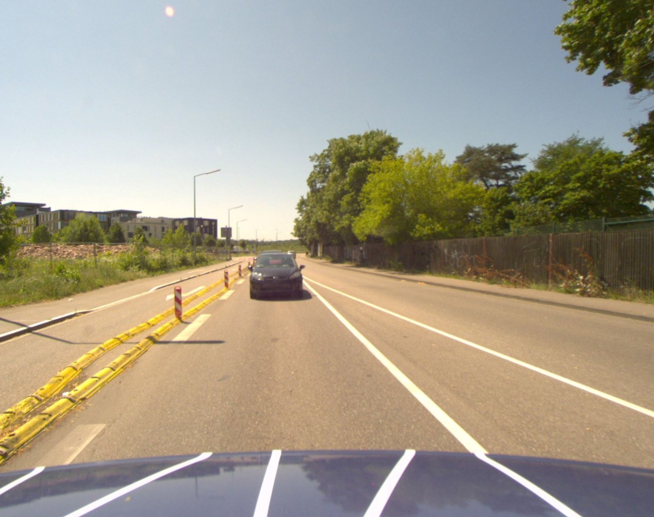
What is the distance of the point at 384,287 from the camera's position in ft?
58.8

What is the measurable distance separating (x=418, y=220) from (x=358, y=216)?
8.23 metres

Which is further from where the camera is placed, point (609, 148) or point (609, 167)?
point (609, 148)

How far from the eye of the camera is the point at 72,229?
6942 cm

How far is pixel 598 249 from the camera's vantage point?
1386cm

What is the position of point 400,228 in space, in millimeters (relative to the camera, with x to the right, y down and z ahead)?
(4574, -1972, 26601)

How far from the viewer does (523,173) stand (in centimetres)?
7052

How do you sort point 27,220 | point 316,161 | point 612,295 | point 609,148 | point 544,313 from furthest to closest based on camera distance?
1. point 609,148
2. point 316,161
3. point 27,220
4. point 612,295
5. point 544,313

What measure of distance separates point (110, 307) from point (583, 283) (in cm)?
1502

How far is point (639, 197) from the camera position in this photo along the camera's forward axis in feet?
199

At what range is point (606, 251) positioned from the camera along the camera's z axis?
1355 cm

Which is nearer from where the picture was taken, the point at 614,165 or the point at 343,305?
the point at 343,305

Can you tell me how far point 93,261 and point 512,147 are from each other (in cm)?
7146

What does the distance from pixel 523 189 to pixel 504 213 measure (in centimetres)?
890

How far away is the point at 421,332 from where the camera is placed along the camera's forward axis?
810cm

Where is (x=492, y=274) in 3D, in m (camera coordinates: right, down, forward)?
(6.84, 0.67, 17.91)

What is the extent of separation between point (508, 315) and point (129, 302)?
443 inches

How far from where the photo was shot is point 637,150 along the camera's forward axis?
18.9m

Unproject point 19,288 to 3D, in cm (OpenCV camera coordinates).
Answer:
(-1190, 114, 1384)

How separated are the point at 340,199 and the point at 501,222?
117ft

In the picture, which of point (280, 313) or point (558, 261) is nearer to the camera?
point (280, 313)

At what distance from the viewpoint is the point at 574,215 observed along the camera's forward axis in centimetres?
6314

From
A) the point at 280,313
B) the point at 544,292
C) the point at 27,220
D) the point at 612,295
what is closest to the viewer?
the point at 280,313
